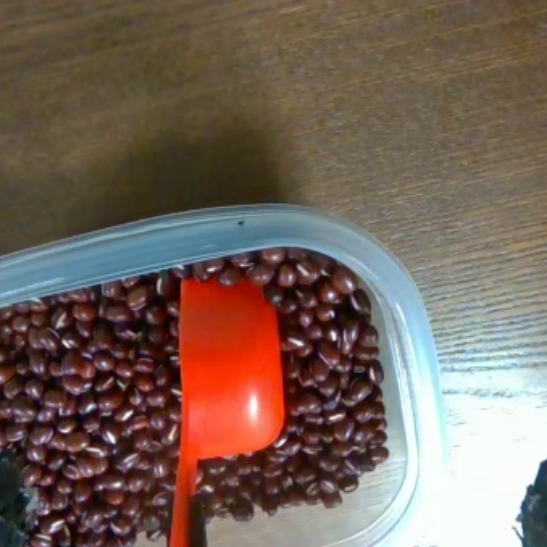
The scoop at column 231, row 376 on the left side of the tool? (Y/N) Y
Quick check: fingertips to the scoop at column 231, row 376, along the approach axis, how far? Estimated 5.0 centimeters.
